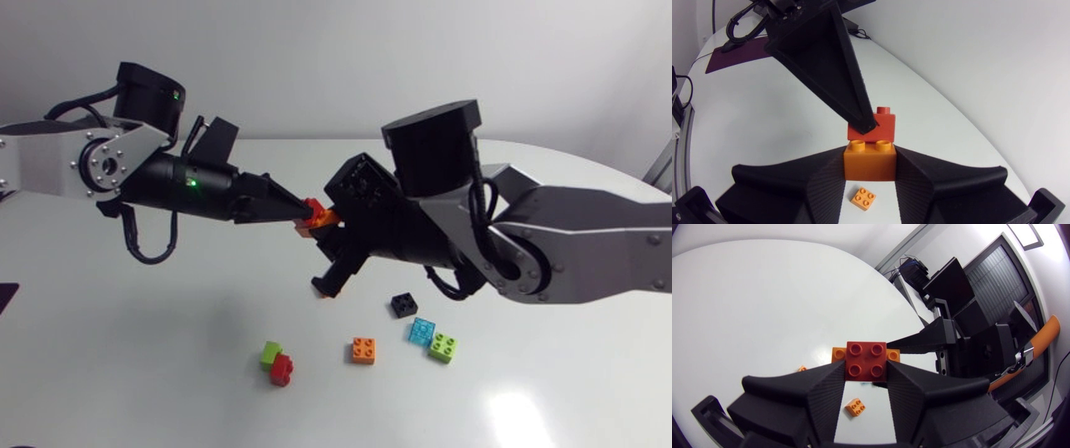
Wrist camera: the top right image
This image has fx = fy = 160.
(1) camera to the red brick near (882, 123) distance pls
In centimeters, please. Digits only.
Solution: 10.4
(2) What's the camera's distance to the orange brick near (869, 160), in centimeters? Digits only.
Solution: 9.4
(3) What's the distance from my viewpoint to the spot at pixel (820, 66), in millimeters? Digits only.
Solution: 88
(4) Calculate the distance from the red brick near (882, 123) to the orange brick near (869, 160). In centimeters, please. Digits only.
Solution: 2.6
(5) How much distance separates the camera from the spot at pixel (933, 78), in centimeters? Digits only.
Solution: 66.4
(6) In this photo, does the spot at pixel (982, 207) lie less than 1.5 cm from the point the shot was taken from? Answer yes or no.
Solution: No.
